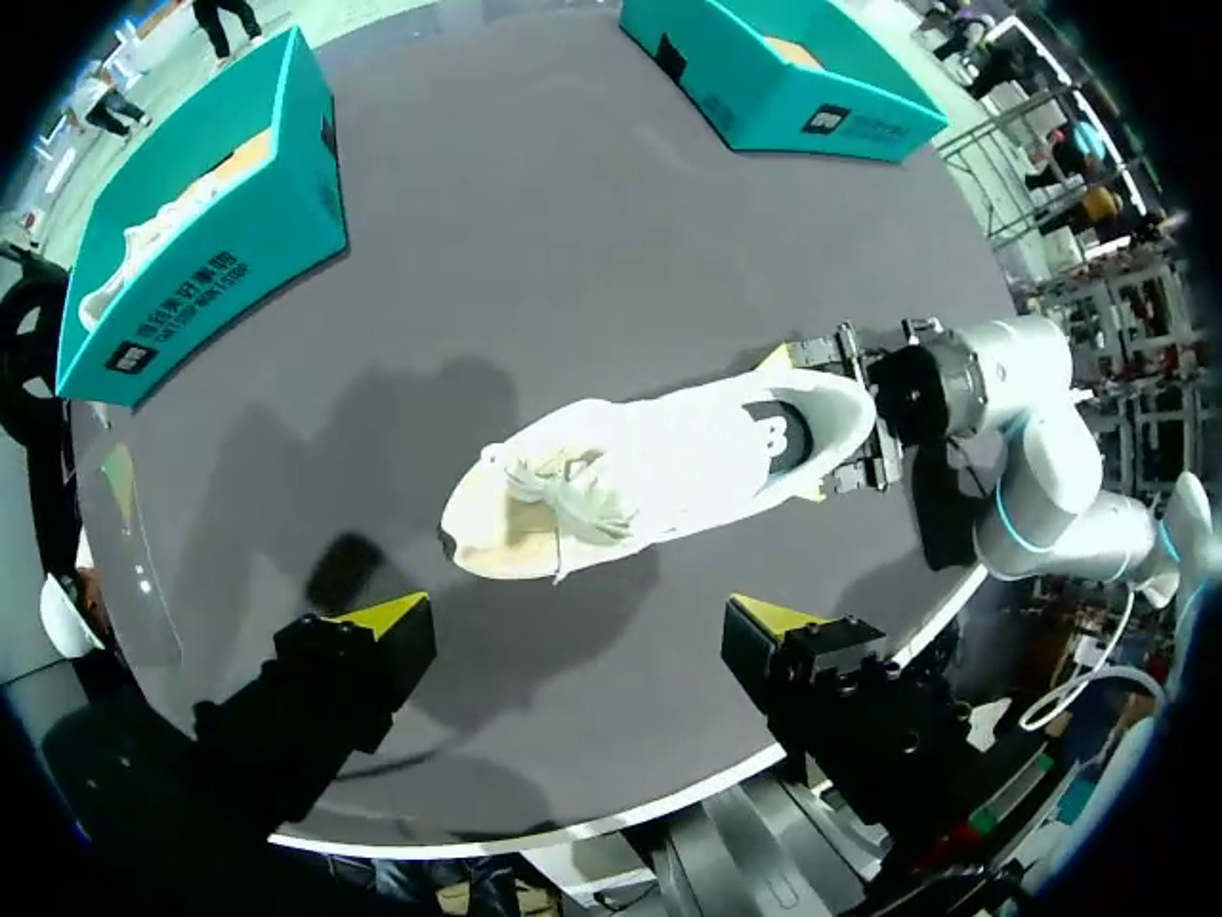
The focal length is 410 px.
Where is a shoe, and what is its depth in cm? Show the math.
Position in the image: (600, 482)
Endpoints: (634, 401), (679, 537)
Size in the image = sqrt((679 - 634)^2 + (537 - 401)^2) = 143 px
True size: about 8.2 cm
Distance from the camera = focal length * true size / size in the image = 410 * 8.2 / 143 = 23.5 cm
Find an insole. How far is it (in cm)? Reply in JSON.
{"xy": [795, 438], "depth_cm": 27.9}
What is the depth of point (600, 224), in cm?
30.7
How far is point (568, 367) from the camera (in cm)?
30.3
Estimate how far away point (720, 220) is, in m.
0.322
